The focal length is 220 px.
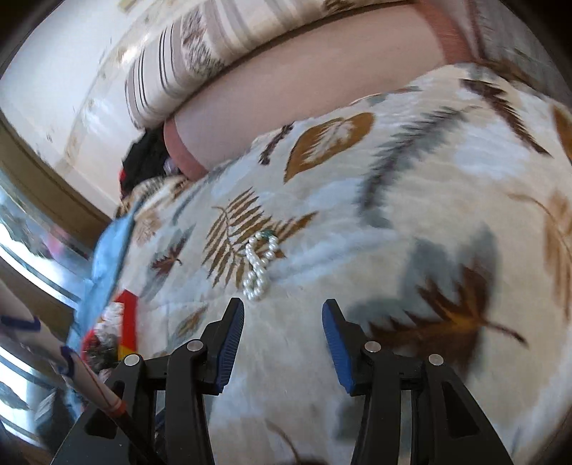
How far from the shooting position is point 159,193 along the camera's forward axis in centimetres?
55.2

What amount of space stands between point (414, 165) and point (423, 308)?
140 mm

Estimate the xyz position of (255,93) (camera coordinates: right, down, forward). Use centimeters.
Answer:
(-5.4, -31.1, 36.5)

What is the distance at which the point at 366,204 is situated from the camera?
0.19 metres

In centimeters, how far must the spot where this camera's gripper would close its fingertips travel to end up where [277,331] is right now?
5.6

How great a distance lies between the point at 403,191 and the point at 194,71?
1.393ft

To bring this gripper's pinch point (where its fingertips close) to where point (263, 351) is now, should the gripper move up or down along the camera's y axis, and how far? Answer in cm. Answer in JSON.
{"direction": "down", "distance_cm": 5.1}

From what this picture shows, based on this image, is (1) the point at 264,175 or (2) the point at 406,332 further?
(1) the point at 264,175

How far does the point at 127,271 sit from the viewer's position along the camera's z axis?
17.33 inches

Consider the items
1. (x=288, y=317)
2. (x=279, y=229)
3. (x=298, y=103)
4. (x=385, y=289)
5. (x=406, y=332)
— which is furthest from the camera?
(x=298, y=103)

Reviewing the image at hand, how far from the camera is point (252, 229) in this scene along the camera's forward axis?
0.851ft

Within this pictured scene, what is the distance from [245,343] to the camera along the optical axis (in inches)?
7.22

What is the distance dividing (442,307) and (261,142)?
41.4 centimetres

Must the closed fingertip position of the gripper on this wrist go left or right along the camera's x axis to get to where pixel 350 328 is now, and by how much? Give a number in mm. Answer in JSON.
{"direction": "right", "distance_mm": 29}

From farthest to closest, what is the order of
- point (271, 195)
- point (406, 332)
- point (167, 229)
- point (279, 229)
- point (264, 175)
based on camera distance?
point (167, 229) → point (264, 175) → point (271, 195) → point (279, 229) → point (406, 332)

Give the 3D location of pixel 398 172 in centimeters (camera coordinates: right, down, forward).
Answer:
(11.5, -7.4, 18.7)

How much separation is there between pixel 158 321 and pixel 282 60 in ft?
1.63

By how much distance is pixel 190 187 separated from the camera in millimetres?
512

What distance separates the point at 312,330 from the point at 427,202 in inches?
5.62

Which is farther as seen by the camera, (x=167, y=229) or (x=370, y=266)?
(x=167, y=229)

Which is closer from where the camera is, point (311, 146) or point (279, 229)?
point (279, 229)

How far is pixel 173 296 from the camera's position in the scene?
0.883 feet

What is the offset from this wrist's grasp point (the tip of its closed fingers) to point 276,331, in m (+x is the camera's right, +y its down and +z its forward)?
(-0.006, 0.033, 0.045)

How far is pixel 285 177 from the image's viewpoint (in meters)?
0.28

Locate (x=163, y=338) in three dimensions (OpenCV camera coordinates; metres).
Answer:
(-0.157, 0.121, 0.242)

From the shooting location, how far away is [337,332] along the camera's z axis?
90mm

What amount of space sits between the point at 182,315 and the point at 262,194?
0.617 ft
